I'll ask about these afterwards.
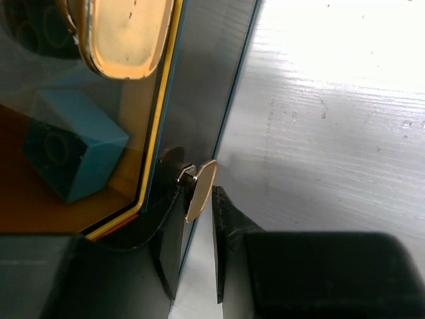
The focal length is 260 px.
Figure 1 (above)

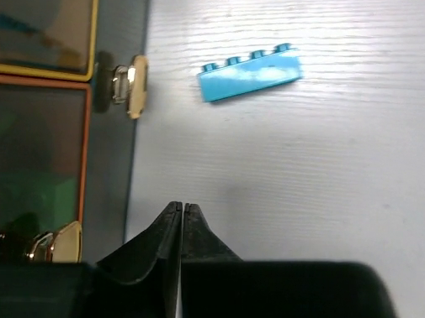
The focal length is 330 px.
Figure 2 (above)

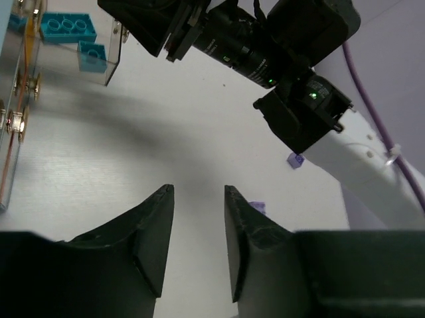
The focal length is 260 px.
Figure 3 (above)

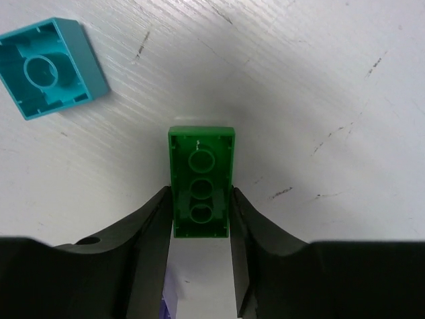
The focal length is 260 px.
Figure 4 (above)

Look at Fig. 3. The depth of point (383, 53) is 733 mm.
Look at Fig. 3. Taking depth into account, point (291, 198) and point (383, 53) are 504 mm apart.
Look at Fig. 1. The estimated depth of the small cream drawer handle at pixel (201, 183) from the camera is 153 mm.
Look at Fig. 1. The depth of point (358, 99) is 146 mm.
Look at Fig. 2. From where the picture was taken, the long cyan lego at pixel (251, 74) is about 212 mm away.
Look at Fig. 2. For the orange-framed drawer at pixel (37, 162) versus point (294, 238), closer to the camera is the orange-framed drawer at pixel (37, 162).
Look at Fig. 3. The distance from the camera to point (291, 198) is 641 mm.
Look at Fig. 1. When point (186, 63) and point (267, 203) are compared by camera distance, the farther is point (267, 203).
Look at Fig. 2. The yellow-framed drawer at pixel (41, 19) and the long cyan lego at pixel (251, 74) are 127 mm apart.
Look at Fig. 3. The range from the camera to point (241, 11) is 260 mm.
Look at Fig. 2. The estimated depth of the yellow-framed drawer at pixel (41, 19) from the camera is 120 mm.
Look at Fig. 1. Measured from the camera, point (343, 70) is 146 mm away.
